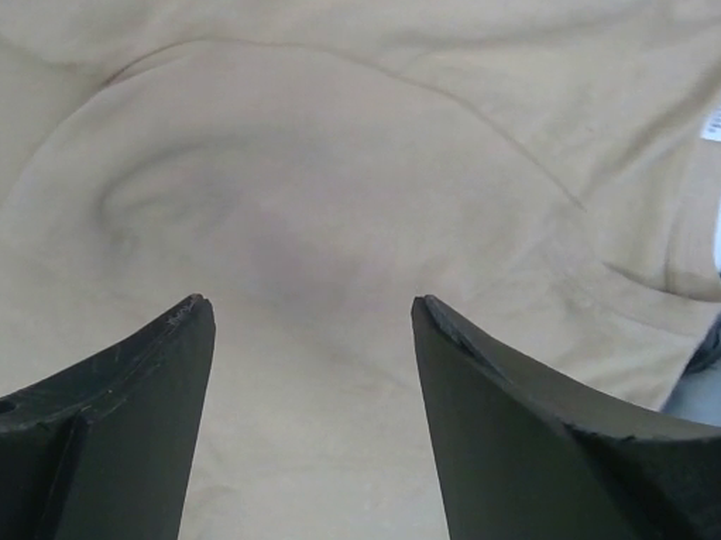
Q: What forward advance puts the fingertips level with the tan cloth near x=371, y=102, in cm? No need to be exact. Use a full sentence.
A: The along-axis distance from the fingertips to the tan cloth near x=371, y=102 works out to 10 cm.
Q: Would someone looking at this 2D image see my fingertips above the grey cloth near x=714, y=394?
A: Yes.
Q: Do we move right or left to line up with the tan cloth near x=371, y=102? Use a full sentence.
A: In this image, the tan cloth near x=371, y=102 sits on the gripper's right.
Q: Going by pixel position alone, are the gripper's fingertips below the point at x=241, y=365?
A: No.
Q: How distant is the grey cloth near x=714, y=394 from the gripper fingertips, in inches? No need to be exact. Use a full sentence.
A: The gap between the jaw tips and the grey cloth near x=714, y=394 is about 8 in.
